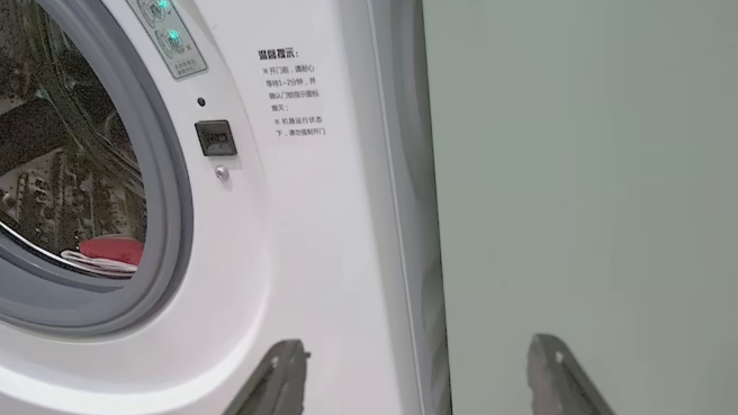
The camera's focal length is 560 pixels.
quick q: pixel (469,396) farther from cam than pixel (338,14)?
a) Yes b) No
a) Yes
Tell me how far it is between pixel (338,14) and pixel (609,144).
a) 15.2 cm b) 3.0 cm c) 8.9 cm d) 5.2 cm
a) 15.2 cm
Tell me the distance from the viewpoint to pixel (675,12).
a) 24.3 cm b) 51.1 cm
a) 24.3 cm
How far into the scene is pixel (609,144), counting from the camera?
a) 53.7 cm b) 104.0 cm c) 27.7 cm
c) 27.7 cm
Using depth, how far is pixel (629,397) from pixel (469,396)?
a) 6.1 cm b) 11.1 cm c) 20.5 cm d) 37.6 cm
b) 11.1 cm
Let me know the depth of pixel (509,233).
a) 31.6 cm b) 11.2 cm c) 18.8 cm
a) 31.6 cm
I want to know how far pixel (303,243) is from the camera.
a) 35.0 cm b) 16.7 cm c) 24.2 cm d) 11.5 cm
a) 35.0 cm
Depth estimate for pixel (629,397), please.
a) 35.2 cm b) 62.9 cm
a) 35.2 cm
